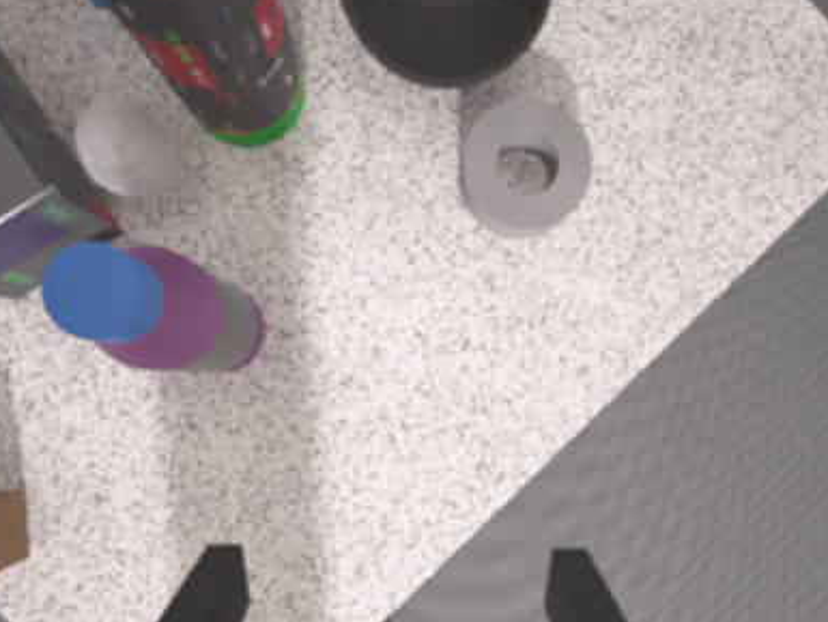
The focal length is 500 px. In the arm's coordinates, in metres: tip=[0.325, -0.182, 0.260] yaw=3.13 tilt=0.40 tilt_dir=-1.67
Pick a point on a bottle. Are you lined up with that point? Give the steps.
Bottle: pixel (151, 308)
Spot straight below the gripper: (395, 452)
Error right in the picture ≈ -0.079 m
Error up in the picture ≈ 0.060 m
Picture right, in the arm's axes = (cos(yaw), sin(yaw)) = (cos(3.13), sin(3.13)) = (-1.000, 0.012)
Picture up, in the arm's axes = (-sin(yaw), cos(yaw)) = (-0.012, -1.000)
Move = error right × picture right + error up × picture up = -0.079 × (-1.000, 0.012) + 0.060 × (-0.012, -1.000) = (0.078, -0.061) m
Goal = tip + move = (0.325, -0.182) + (0.078, -0.061) = (0.403, -0.243) m
Length of the move = √(0.078² + (-0.061)²) = 0.099 m
Lined up (within 0.02 m)? 0.099 ≥ 0.02, so no
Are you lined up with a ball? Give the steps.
Ball: pixel (125, 147)
Spot straight below the gripper: (395, 452)
Error right in the picture ≈ -0.123 m
Error up in the picture ≈ 0.141 m
Picture right, in the arm's axes = (cos(yaw), sin(yaw)) = (cos(3.13), sin(3.13)) = (-1.000, 0.012)
Picture up, in the arm's axes = (-sin(yaw), cos(yaw)) = (-0.012, -1.000)
Move = error right × picture right + error up × picture up = -0.123 × (-1.000, 0.012) + 0.141 × (-0.012, -1.000) = (0.121, -0.142) m
Goal = tip + move = (0.325, -0.182) + (0.121, -0.142) = (0.446, -0.324) m
Length of the move = √(0.121² + (-0.142)²) = 0.187 m
Lined up (within 0.02 m)? 0.187 ≥ 0.02, so no
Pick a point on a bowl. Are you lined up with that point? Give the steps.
Bowl: pixel (446, 22)
Spot straight below the gripper: (395, 452)
Error right in the picture ≈ 0.023 m
Error up in the picture ≈ 0.229 m
Picture right, in the arm's axes = (cos(yaw), sin(yaw)) = (cos(3.13), sin(3.13)) = (-1.000, 0.012)
Picture up, in the arm's axes = (-sin(yaw), cos(yaw)) = (-0.012, -1.000)
Move = error right × picture right + error up × picture up = 0.023 × (-1.000, 0.012) + 0.229 × (-0.012, -1.000) = (-0.026, -0.229) m
Goal = tip + move = (0.325, -0.182) + (-0.026, -0.229) = (0.299, -0.411) m
Length of the move = √((-0.026)² + (-0.229)²) = 0.230 m
Lined up (within 0.02 m)? 0.230 ≥ 0.02, so no
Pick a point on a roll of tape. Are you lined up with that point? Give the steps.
Roll of tape: pixel (545, 143)
Spot straight below the gripper: (395, 452)
Error right in the picture ≈ 0.074 m
Error up in the picture ≈ 0.163 m
Picture right, in the arm's axes = (cos(yaw), sin(yaw)) = (cos(3.13), sin(3.13)) = (-1.000, 0.012)
Picture up, in the arm's axes = (-sin(yaw), cos(yaw)) = (-0.012, -1.000)
Move = error right × picture right + error up × picture up = 0.074 × (-1.000, 0.012) + 0.163 × (-0.012, -1.000) = (-0.076, -0.162) m
Goal = tip + move = (0.325, -0.182) + (-0.076, -0.162) = (0.249, -0.344) m
Length of the move = √((-0.076)² + (-0.162)²) = 0.179 m
Lined up (within 0.02 m)? 0.179 ≥ 0.02, so no
